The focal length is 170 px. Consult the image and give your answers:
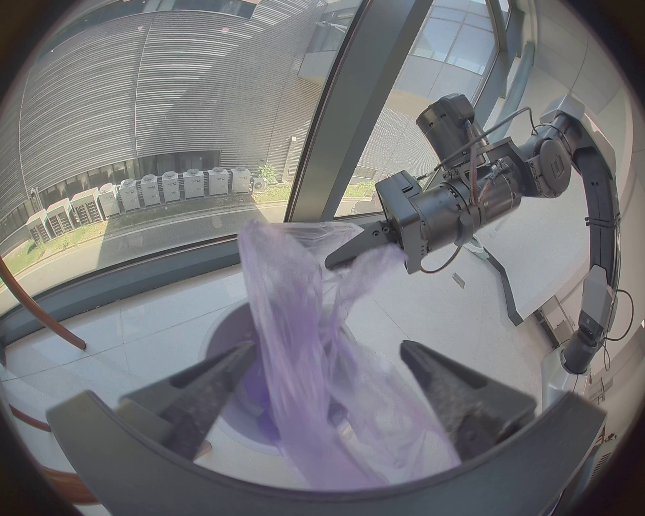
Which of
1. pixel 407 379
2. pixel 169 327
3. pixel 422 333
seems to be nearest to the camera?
pixel 169 327

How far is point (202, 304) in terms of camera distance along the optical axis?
421mm

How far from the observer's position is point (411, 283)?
0.807 m

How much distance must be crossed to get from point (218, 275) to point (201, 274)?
2.16 inches

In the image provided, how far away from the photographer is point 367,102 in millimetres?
318

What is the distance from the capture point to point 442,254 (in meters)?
1.212

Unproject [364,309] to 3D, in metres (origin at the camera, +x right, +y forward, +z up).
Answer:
(0.154, 0.607, -0.185)

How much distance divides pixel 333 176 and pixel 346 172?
0.039 metres

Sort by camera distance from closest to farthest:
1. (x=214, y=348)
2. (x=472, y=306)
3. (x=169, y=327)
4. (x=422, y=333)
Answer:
(x=214, y=348), (x=169, y=327), (x=422, y=333), (x=472, y=306)

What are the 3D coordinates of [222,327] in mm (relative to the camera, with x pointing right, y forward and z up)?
(-138, 213, -96)

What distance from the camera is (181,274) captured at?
1.416ft

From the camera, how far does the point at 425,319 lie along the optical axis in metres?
0.663

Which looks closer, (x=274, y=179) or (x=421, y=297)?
(x=274, y=179)

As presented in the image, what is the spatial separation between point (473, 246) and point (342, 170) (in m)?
2.044

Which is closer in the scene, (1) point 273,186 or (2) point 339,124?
(2) point 339,124

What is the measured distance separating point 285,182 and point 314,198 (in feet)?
0.441

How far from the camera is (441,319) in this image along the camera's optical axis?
0.701 metres

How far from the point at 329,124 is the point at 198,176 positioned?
0.383 metres

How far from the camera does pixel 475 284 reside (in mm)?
1117

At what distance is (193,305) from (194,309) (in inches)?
0.48

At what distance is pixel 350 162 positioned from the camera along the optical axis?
43.5 cm

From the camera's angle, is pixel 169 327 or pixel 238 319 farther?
pixel 169 327

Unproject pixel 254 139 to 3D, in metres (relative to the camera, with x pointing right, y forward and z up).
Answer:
(-0.187, 0.408, 0.329)
